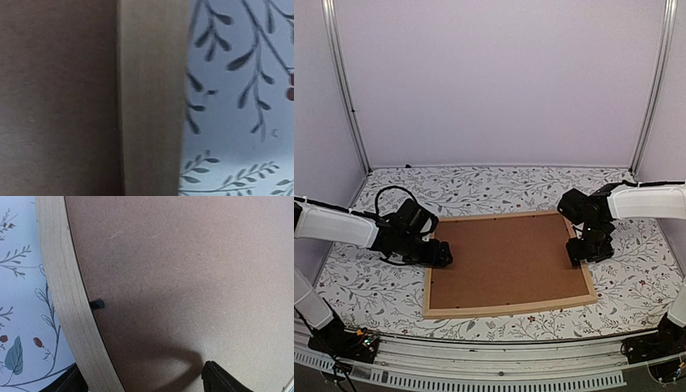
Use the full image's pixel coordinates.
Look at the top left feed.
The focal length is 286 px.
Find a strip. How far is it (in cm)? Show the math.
Pixel: (151, 102)
Endpoints: (117, 91), (185, 92)
Apparent size = √((185 - 117)² + (92 - 91)²) = 68 px
Physical size ≈ 1.9 cm
Depth = focal length · physical size / apparent size = 286 · 1.9 / 68 = 8.0 cm
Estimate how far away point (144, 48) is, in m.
0.076
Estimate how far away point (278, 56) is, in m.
0.104
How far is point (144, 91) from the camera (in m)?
0.081
